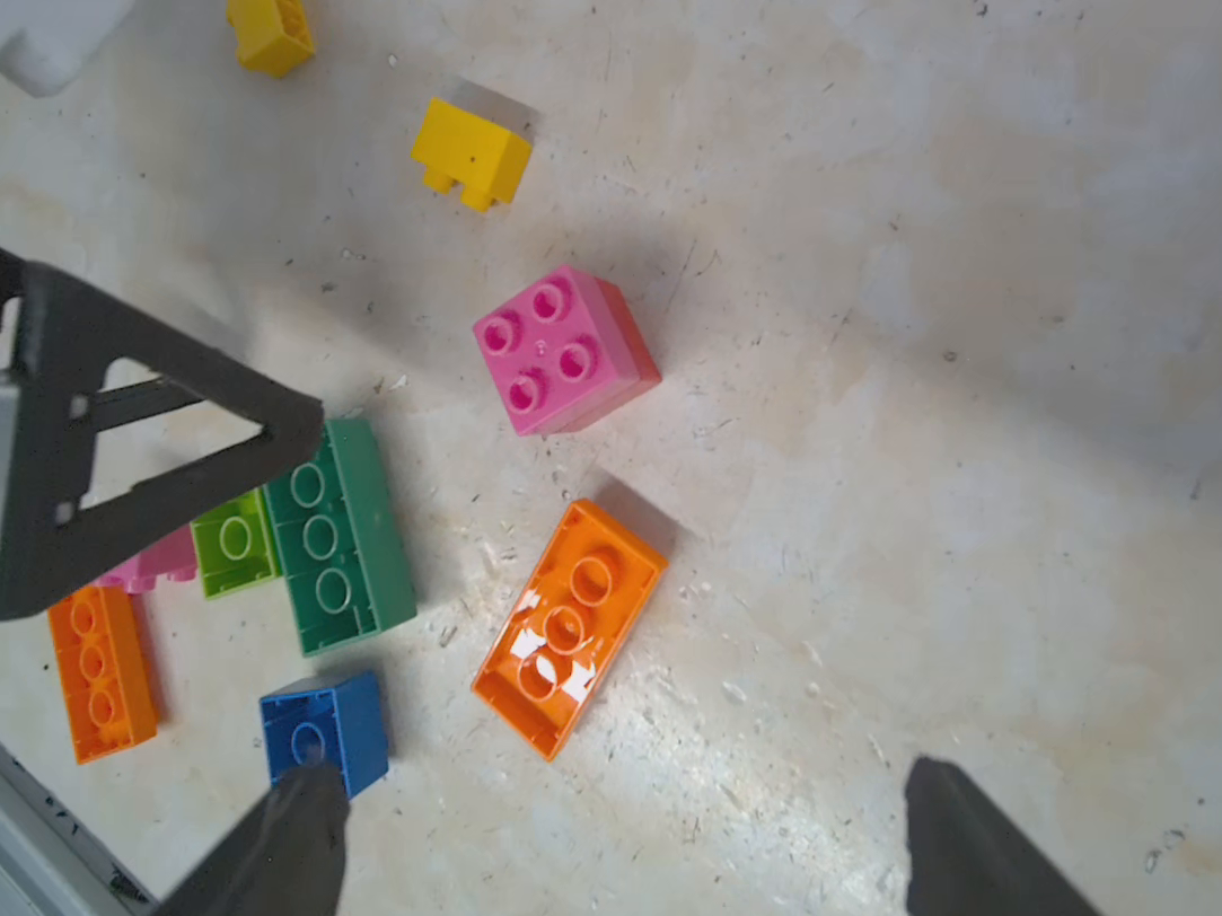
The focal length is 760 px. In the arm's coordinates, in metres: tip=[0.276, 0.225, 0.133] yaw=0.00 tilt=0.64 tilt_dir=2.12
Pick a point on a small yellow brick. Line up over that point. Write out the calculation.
Small yellow brick: pixel (473, 150)
Going straight down, the gripper lands at: (788, 580)
Gap right in the image ≈ -0.093 m
Gap up in the image ≈ 0.115 m
Image right, in the arm's axes = (cos(yaw), sin(yaw)) = (cos(0.00), sin(0.00)) = (1.000, 0.000)
Image up, in the arm's axes = (-sin(yaw), cos(yaw)) = (0.000, 1.000)
Move = gap right · image right + gap up · image up = -0.093 · (1.000, 0.000) + 0.115 · (0.000, 1.000) = (-0.093, 0.115) m
New position = tip + move = (0.276, 0.225) + (-0.093, 0.115) = (0.183, 0.340) m
Length of the move = √((-0.093)² + 0.115²) = 0.148 m
Already lined up (within 0.02 m)? 0.148 ≥ 0.02, so no
